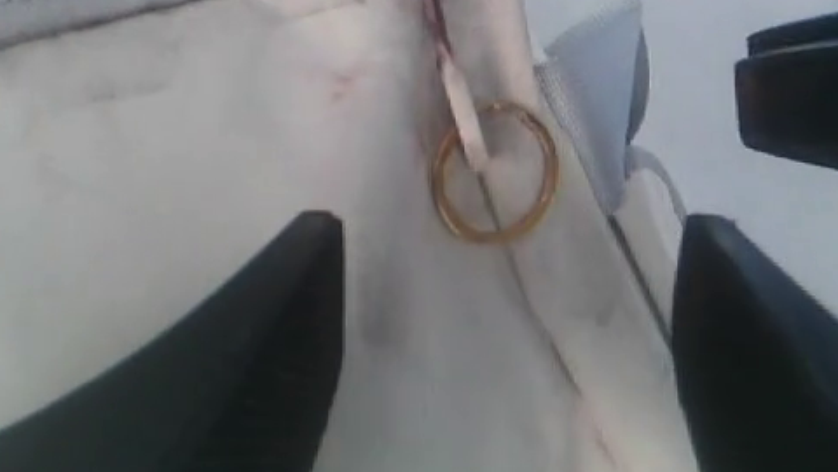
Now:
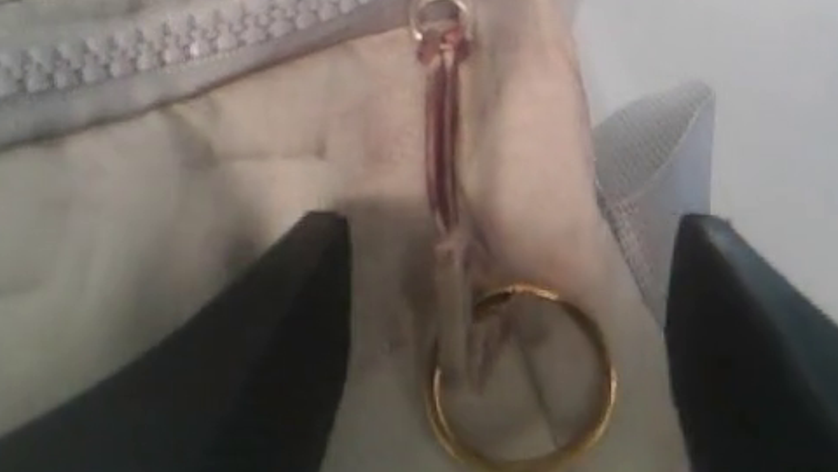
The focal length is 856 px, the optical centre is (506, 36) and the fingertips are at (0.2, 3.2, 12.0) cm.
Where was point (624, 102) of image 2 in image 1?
[579, 20]
